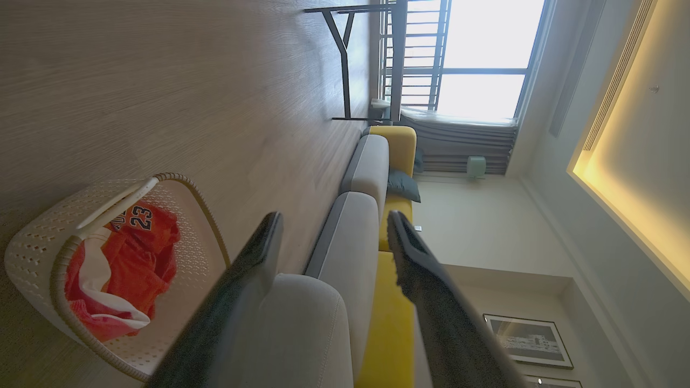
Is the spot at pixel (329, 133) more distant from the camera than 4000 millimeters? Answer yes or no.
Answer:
no
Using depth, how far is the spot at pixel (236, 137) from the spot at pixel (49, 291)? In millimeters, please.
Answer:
581 millimeters
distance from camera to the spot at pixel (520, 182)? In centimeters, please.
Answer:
400.5 centimeters
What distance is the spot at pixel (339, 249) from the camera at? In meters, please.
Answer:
1.467 meters
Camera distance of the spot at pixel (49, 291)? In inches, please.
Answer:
9.8 inches
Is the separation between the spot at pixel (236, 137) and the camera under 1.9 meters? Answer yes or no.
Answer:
yes
